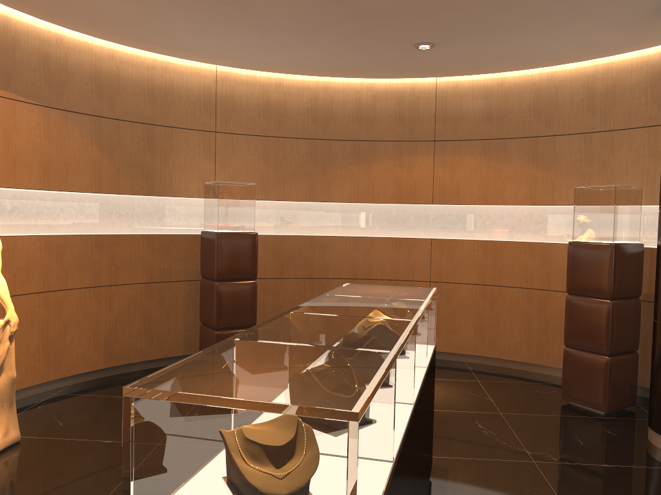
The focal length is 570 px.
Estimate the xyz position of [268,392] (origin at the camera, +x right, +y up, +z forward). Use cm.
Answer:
(-15, -36, 140)

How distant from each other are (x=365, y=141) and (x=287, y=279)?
1.90 meters

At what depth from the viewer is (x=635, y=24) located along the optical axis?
15.5ft

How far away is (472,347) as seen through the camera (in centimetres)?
667

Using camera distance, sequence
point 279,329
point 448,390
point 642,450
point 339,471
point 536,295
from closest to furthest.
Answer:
point 339,471 < point 279,329 < point 642,450 < point 448,390 < point 536,295

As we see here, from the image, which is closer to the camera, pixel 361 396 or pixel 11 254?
pixel 361 396

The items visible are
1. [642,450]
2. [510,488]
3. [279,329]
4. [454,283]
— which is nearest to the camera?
[279,329]

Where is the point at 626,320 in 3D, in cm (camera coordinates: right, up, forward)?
(257, -63, 497)

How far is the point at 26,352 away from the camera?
16.5ft

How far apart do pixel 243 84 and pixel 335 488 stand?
5846 millimetres

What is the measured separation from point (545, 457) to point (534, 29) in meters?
3.47

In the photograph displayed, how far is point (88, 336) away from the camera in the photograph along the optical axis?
220 inches

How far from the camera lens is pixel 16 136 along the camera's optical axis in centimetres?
486

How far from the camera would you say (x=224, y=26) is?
5.00 m

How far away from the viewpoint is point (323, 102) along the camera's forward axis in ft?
22.3

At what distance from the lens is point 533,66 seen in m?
6.05

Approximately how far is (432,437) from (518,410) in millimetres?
1735

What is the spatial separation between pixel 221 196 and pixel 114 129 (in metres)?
1.27

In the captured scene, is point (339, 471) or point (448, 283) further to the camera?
point (448, 283)

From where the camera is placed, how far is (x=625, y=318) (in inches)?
196

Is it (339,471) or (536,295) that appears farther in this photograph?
(536,295)

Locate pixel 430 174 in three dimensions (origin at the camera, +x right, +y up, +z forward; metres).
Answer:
(1.18, 0.86, 6.75)

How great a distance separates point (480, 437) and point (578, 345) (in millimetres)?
1442
